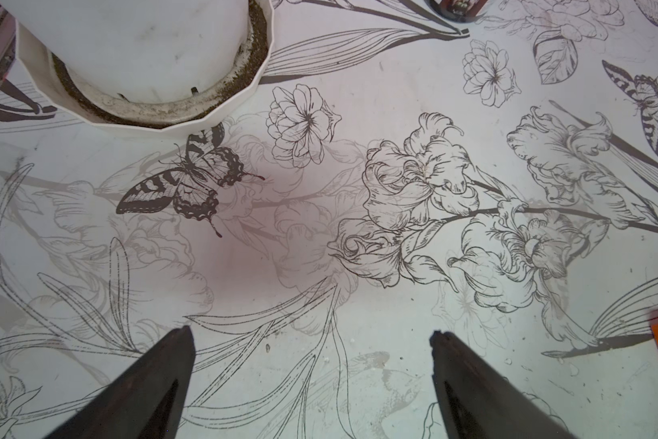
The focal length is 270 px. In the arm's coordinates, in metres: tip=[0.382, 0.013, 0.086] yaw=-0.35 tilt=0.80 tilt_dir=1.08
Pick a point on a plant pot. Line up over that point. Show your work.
Plant pot: pixel (140, 19)
Going straight down, the gripper lands at: (297, 322)
Error right in the picture ~ -0.082 m
Error up in the picture ~ 0.132 m
Picture right, in the arm's axes = (cos(yaw), sin(yaw)) = (cos(-0.35), sin(-0.35)) = (0.939, -0.343)
Picture up, in the arm's axes = (-sin(yaw), cos(yaw)) = (0.343, 0.939)
Move = error right * picture right + error up * picture up = -0.082 * (0.939, -0.343) + 0.132 * (0.343, 0.939) = (-0.032, 0.152) m
Target = tip + move = (0.382, 0.013) + (-0.032, 0.152) = (0.350, 0.165) m
Distance to move = sqrt((-0.032)**2 + 0.152**2) = 0.155 m
Lined up before the move (within 0.02 m)? 0.155 >= 0.02, so no
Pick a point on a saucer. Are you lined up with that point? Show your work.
Saucer: pixel (174, 126)
Going straight down, the gripper lands at: (297, 322)
Error right in the picture ~ -0.083 m
Error up in the picture ~ 0.111 m
Picture right, in the arm's axes = (cos(yaw), sin(yaw)) = (cos(-0.35), sin(-0.35)) = (0.939, -0.343)
Picture up, in the arm's axes = (-sin(yaw), cos(yaw)) = (0.343, 0.939)
Move = error right * picture right + error up * picture up = -0.083 * (0.939, -0.343) + 0.111 * (0.343, 0.939) = (-0.040, 0.133) m
Target = tip + move = (0.382, 0.013) + (-0.040, 0.133) = (0.342, 0.146) m
Distance to move = sqrt((-0.040)**2 + 0.133**2) = 0.139 m
Lined up (within 0.02 m)? 0.139 >= 0.02, so no
